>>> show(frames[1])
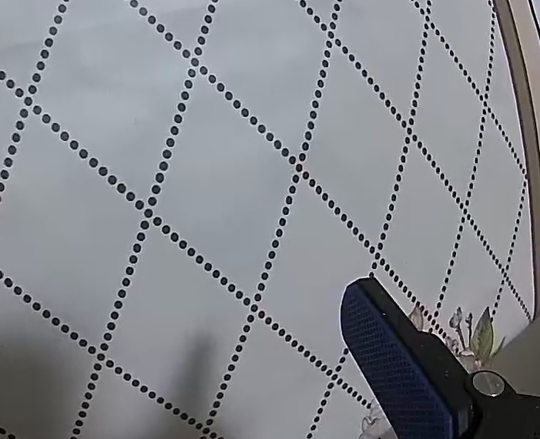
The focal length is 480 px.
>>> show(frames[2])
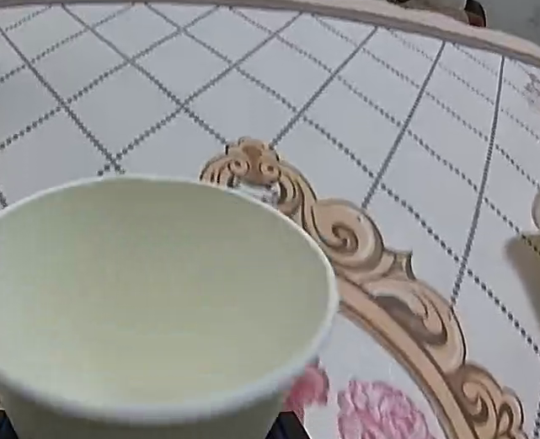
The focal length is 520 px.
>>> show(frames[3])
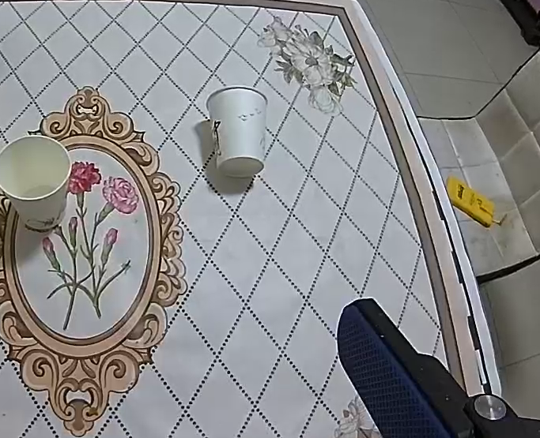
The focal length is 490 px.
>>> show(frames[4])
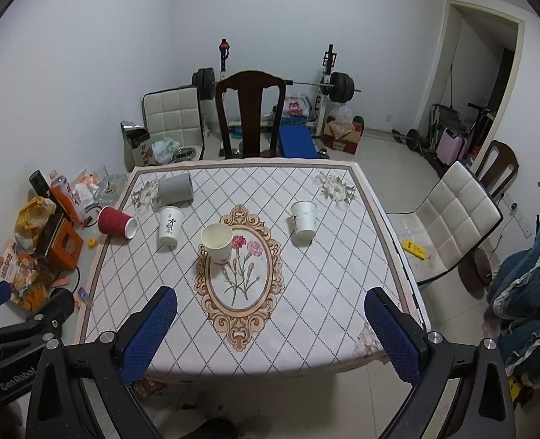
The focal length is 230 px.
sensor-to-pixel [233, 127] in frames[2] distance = 0.284 m
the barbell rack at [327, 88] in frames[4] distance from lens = 1.939 m
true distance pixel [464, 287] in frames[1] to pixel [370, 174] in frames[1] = 0.103 m
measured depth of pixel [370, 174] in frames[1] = 0.226 m
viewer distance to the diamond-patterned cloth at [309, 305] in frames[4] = 0.493 m
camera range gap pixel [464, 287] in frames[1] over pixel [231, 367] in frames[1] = 0.060 m
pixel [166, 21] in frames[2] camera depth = 0.371 m
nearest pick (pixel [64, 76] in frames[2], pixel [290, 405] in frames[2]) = Pixel [290, 405] in frames[2]
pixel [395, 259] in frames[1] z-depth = 0.239 m
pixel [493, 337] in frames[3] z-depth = 1.424 m
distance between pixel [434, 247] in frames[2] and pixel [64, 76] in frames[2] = 0.237 m
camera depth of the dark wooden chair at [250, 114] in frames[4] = 1.281 m
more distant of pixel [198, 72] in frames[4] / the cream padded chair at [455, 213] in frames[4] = Pixel [198, 72] in frames[4]
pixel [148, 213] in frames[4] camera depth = 0.649 m
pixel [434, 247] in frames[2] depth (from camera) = 0.247 m
